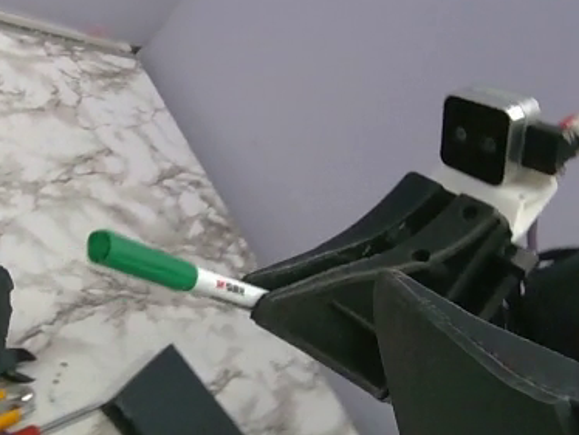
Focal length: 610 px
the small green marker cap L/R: left
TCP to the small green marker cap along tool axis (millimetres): 31
